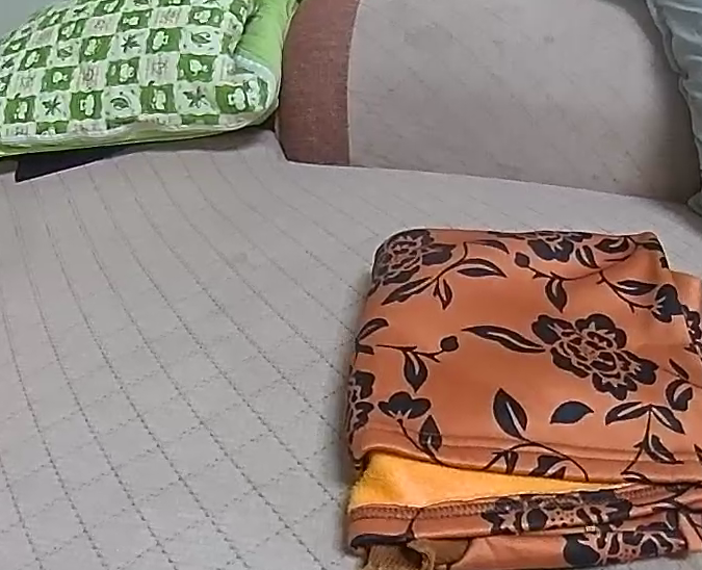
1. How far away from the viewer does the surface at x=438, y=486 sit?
About 34.4 cm
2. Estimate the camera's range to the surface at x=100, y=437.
About 45.1 cm
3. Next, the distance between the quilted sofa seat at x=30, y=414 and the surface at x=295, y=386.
About 22.3 cm
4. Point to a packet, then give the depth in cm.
No packet in this image
